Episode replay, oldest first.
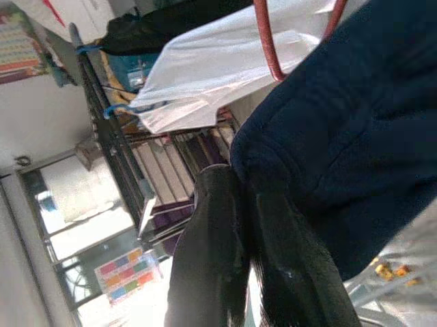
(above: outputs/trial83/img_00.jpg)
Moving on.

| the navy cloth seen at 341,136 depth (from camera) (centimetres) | 10.1 |
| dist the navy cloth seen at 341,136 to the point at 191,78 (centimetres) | 67.2 |
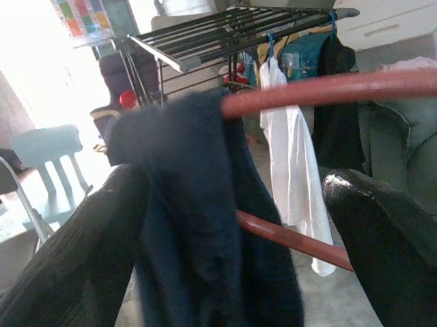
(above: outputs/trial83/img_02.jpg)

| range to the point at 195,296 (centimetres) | 13.1 |
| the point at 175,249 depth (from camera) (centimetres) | 11.5 |
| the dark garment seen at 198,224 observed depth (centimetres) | 10.7 |
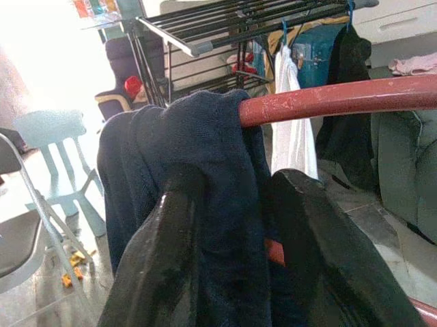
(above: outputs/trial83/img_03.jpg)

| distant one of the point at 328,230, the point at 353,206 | point at 353,206 |
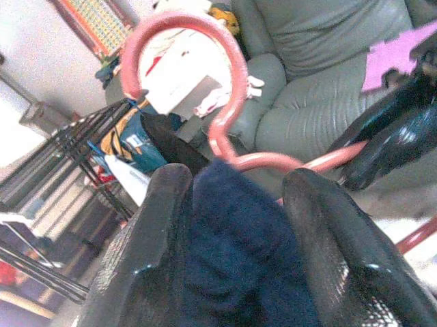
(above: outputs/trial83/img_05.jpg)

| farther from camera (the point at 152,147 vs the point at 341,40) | point at 152,147 |
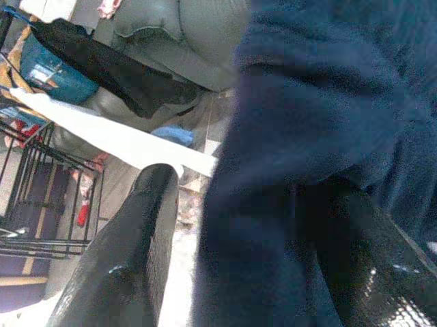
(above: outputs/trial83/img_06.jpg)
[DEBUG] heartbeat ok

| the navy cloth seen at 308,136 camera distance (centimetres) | 7.0 |
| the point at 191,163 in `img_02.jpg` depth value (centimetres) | 10.9 |
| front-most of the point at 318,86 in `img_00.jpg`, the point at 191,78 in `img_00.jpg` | point at 318,86 in `img_00.jpg` |
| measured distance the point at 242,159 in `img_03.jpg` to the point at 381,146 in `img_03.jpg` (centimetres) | 106.1 |
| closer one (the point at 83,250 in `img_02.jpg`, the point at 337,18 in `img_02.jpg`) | point at 83,250 in `img_02.jpg` |
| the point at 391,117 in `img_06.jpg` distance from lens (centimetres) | 8.3 |
